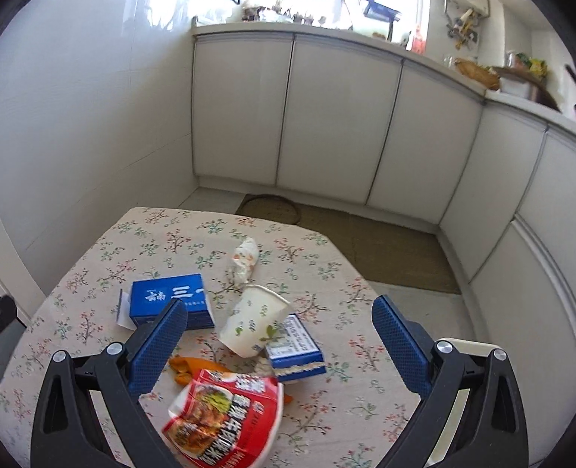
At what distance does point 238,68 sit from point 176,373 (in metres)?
0.93

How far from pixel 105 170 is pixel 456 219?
128.7 cm

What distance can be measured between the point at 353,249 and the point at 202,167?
2.460 feet

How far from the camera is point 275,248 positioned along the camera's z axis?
0.40m

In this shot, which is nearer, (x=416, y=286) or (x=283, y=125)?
(x=416, y=286)

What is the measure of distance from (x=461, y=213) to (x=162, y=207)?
123.5 centimetres

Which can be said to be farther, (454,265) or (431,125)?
(454,265)

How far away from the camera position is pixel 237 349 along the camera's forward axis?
218 millimetres

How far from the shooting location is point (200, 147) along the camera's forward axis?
3.012ft

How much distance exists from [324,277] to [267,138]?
67.6cm

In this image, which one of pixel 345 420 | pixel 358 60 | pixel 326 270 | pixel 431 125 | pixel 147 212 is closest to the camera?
pixel 345 420

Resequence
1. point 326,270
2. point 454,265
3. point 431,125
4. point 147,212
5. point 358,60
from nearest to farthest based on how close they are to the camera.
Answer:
1. point 326,270
2. point 147,212
3. point 358,60
4. point 431,125
5. point 454,265

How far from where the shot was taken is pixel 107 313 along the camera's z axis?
0.25 meters

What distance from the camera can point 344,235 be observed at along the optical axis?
3.007ft

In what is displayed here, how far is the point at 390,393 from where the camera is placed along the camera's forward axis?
223 millimetres

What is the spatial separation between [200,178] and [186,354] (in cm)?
95.4

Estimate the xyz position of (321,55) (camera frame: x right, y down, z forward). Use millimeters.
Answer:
(124, -633, 629)

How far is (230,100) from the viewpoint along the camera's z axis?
2.537 ft

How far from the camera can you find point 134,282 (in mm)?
257

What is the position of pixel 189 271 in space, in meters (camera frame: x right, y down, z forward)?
(-0.153, 0.059, 0.333)

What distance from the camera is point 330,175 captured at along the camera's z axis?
0.92 metres

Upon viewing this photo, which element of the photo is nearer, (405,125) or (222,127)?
(405,125)

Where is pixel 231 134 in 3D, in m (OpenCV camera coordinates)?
(-0.230, -0.409, 0.866)
